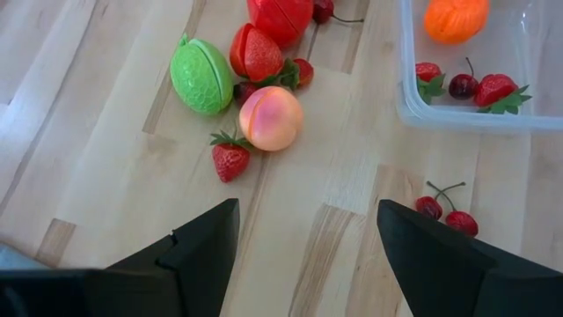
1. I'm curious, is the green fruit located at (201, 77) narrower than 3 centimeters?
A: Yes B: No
B
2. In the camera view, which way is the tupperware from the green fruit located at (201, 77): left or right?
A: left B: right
B
